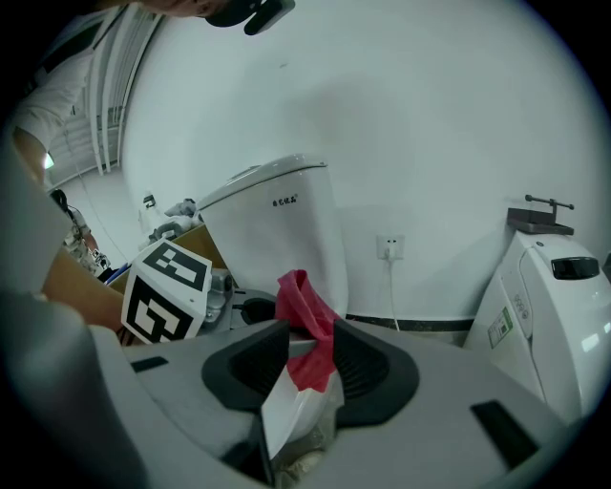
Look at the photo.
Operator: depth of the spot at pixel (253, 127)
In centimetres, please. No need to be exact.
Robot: Maybe 38 centimetres.
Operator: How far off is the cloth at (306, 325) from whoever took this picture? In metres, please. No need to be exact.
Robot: Its depth is about 0.14 metres.
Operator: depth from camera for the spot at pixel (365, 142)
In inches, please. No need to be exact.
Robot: I'd estimate 12 inches.
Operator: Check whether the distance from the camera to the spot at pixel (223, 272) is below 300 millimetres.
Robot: Yep.
